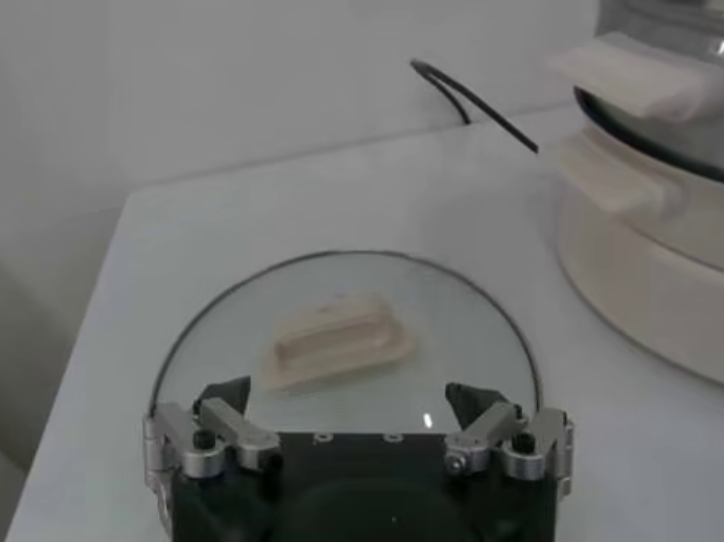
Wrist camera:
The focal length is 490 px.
Depth reading at point <608, 302>?
Answer:
About 36.3 centimetres from the camera.
what depth is point <718, 43> at
Answer:
That's 24.0 centimetres.
point <440, 249> further than 20 centimetres from cam
Reply YES or NO.
Answer:
YES
Tell me which of point <12, 259> and point <124, 411> sits nearer to the lens.
Answer:
The closer one is point <124, 411>.
Is point <0, 146> nearer the camera than point <609, 290>, or is it the reverse?
Answer:
I'd say point <609, 290>.
